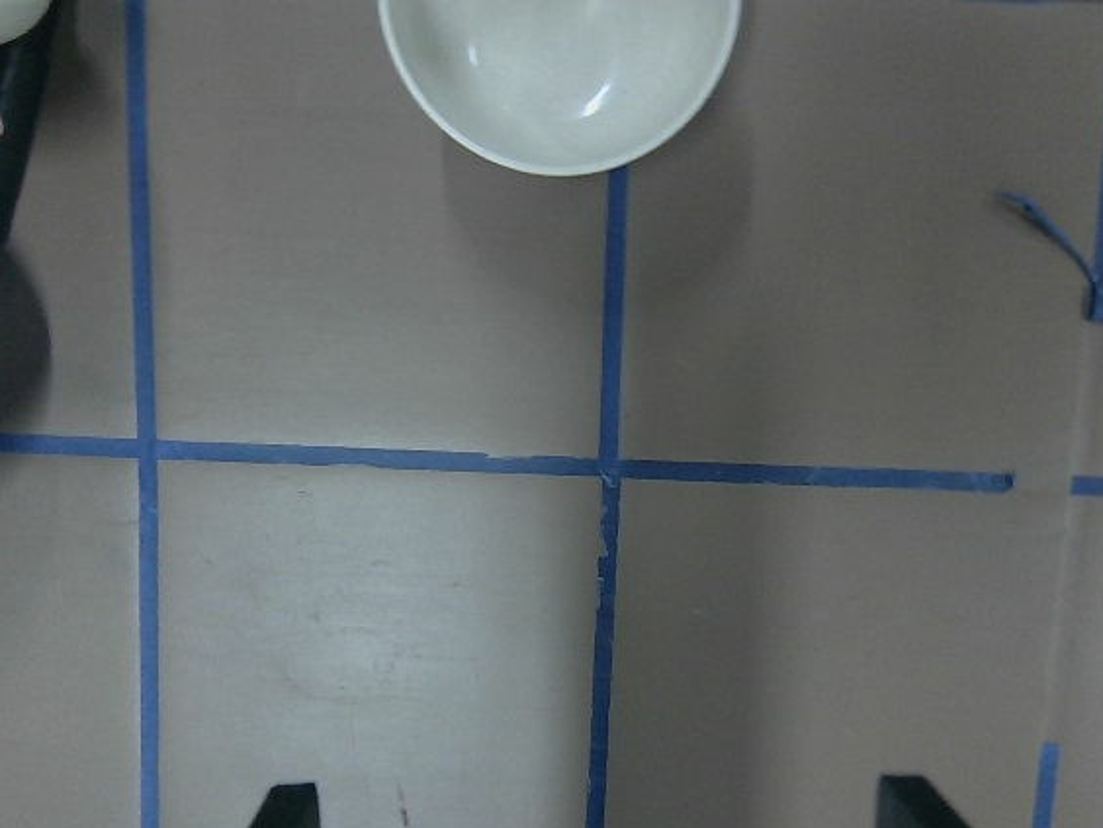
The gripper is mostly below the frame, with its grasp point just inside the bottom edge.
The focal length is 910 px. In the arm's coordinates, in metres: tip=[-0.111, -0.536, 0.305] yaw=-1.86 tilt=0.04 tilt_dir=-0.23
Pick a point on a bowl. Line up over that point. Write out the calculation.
Bowl: pixel (548, 87)
Where the gripper would land: (552, 543)
Gap right in the picture ≈ 0.002 m
Gap up in the picture ≈ 0.222 m
Picture right, in the arm's axes = (cos(yaw), sin(yaw)) = (cos(-1.86), sin(-1.86)) = (-0.285, -0.958)
Picture up, in the arm's axes = (-sin(yaw), cos(yaw)) = (0.958, -0.285)
Move = gap right × picture right + gap up × picture up = 0.002 × (-0.285, -0.958) + 0.222 × (0.958, -0.285) = (0.212, -0.065) m
New position = tip + move = (-0.111, -0.536) + (0.212, -0.065) = (0.101, -0.601) m
Distance to move = √(0.212² + (-0.065)²) = 0.222 m
Already lined up (within 0.02 m)? 0.222 ≥ 0.02, so no
